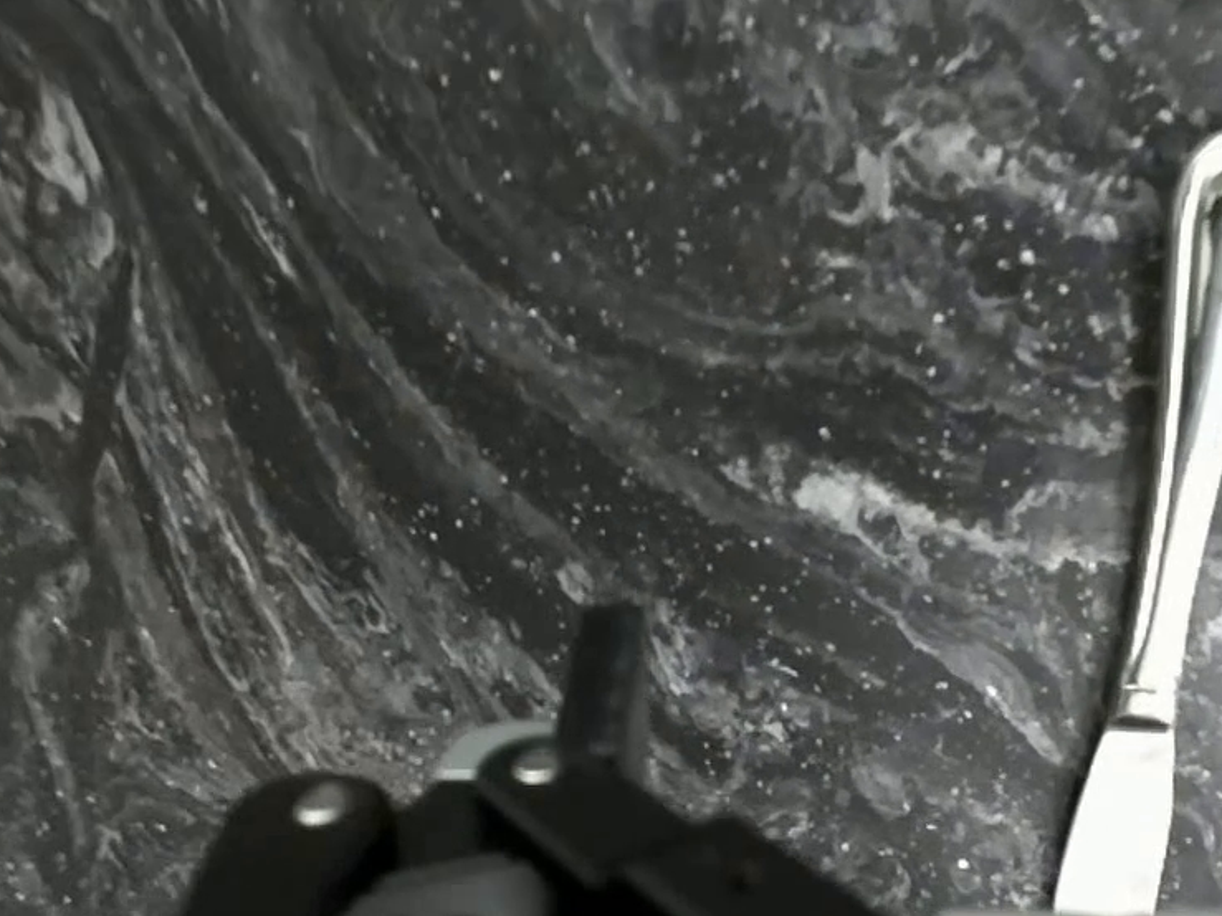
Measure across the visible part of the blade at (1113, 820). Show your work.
True span ≈ 2.0 cm
Opposite edges: (1074, 813), (1170, 830)
Span in pixels = √((1170 - 1074)² + (830 - 813)²) = 97 px
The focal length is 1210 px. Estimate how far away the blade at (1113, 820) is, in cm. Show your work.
Distance from the camera = focal length × true span / span in pixels = 1210 × 2.0 / 97 = 24.9 cm
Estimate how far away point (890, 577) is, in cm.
25.2
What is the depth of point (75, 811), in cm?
29.9
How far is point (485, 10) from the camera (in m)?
0.23
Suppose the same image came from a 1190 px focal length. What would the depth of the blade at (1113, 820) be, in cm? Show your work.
Distance from the camera = focal length × true span / span in pixels = 1190 × 2.0 / 97 = 24.5 cm
